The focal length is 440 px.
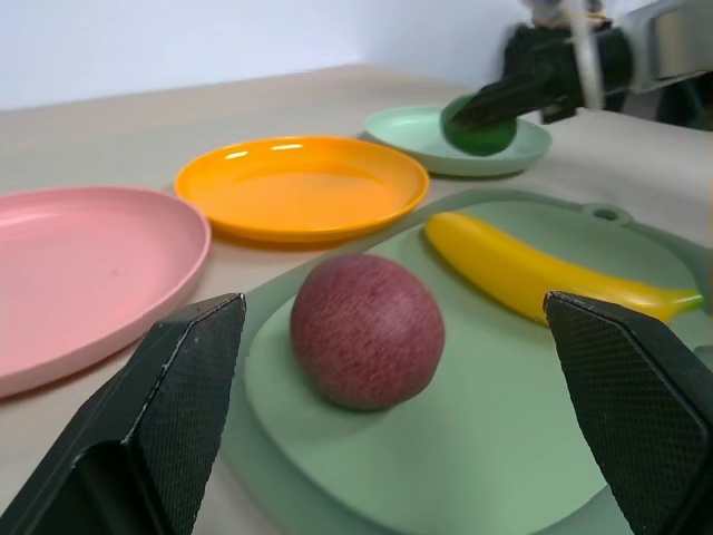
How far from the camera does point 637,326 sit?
0.074 m

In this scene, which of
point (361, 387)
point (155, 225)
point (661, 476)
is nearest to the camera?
point (661, 476)

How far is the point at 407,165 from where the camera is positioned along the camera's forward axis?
14.43 inches

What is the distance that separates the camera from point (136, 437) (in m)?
0.057

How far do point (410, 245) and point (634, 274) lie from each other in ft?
0.440

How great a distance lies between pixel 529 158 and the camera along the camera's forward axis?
0.391 metres

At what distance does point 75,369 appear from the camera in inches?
7.15

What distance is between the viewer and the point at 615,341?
0.074m

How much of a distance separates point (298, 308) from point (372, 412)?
0.052m

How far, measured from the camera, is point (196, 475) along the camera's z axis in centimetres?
7.3

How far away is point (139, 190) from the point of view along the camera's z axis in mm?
304

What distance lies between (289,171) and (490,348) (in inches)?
10.21

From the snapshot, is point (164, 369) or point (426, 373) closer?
point (164, 369)

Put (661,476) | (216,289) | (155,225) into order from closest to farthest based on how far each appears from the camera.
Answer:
(661,476) < (216,289) < (155,225)

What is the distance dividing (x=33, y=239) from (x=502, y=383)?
0.965ft

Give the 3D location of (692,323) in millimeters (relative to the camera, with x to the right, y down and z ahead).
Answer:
(170, 27, 220)

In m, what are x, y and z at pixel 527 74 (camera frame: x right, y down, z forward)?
(0.126, -0.144, 0.321)

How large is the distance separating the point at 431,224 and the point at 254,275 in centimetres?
11.0

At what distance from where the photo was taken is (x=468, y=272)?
24.3 centimetres

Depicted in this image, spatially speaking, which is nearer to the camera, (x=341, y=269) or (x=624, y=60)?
(x=341, y=269)

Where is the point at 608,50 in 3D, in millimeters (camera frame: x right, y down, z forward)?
(170, -148, 292)

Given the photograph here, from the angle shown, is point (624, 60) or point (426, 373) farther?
point (624, 60)

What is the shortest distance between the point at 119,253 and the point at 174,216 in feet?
0.132
